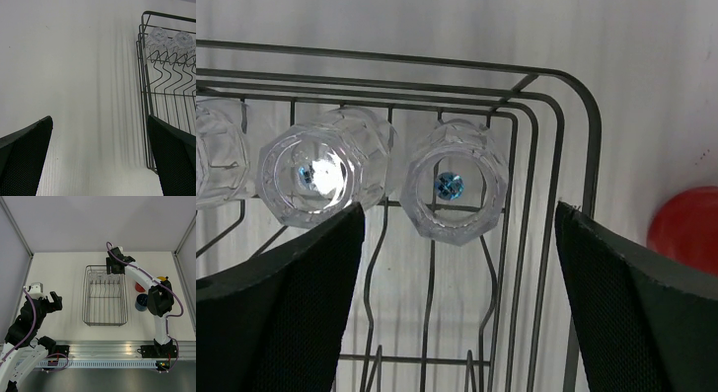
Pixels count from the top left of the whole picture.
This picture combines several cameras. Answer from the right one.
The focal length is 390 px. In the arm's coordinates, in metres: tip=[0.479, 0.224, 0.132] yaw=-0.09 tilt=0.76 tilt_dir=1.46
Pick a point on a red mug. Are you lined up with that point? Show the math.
Red mug: at (716, 229)
Spot straight below the gripper: (456, 168)
Gap right in the picture ≈ 0.144 m
Gap up in the picture ≈ -0.028 m
Picture right, in the arm's axes = (cos(yaw), sin(yaw)) = (cos(-0.09), sin(-0.09)) = (0.996, -0.090)
Picture up, in the arm's axes = (-sin(yaw), cos(yaw)) = (0.090, 0.996)
Move = gap right · picture right + gap up · picture up = 0.144 · (0.996, -0.090) + (-0.028) · (0.090, 0.996) = (0.141, -0.041) m
New position = tip + move = (0.479, 0.224) + (0.141, -0.041) = (0.620, 0.183) m
Length of the move = √(0.141² + (-0.041)²) = 0.147 m
Lined up (within 0.02 m)? 0.147 ≥ 0.02, so no
